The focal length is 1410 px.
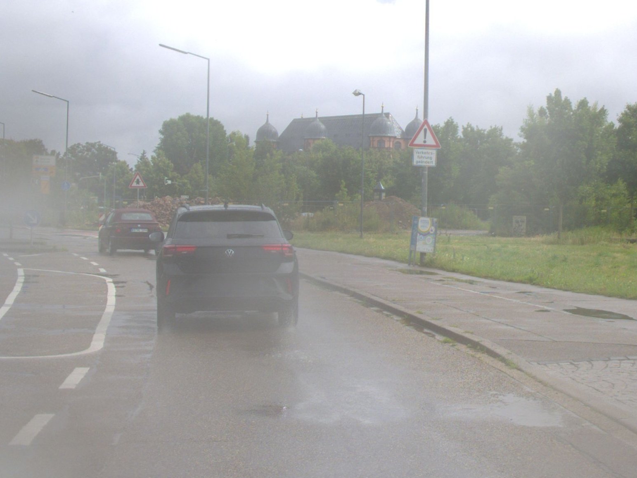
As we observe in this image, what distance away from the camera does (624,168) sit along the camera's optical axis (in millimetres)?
73410

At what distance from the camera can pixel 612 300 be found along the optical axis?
69.9 feet

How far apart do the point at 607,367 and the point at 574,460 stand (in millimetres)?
4433

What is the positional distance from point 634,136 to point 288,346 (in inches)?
2346

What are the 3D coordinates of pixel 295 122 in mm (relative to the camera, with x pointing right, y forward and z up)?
(-584, 35900, 2925)

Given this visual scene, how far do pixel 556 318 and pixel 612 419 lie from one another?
7592 millimetres

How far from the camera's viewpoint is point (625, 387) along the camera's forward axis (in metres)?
11.8

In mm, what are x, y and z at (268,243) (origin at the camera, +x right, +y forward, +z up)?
(-583, 16722, -52)

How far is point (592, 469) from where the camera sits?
27.1ft

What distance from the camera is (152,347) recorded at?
653 inches

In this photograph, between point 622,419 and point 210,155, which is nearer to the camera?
point 622,419

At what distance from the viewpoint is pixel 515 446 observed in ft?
29.5

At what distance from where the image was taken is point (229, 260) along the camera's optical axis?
1660 centimetres

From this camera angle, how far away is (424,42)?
117ft

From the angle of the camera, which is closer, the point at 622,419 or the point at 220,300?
the point at 622,419

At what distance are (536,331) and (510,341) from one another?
1042 mm

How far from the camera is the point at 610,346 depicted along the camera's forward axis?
46.3ft

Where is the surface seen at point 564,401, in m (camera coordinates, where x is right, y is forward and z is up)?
(1.93, 11.11, -1.27)

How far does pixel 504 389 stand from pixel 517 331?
12.6ft

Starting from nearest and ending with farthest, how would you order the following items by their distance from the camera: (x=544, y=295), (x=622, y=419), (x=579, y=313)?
(x=622, y=419) < (x=579, y=313) < (x=544, y=295)

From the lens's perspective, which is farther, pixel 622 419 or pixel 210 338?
pixel 210 338

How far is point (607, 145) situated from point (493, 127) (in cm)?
2946

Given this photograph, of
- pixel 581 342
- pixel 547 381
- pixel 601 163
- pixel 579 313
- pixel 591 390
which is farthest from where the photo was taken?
pixel 601 163
